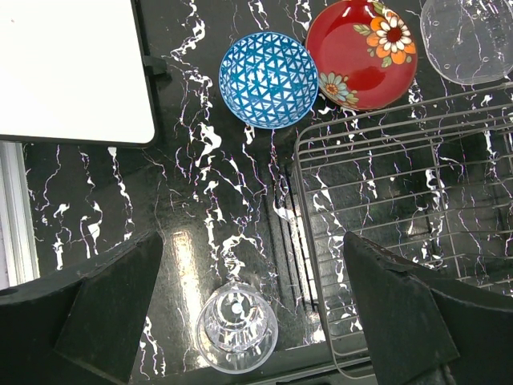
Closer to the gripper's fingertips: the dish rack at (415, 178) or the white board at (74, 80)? white board
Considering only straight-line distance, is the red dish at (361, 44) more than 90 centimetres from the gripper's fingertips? no
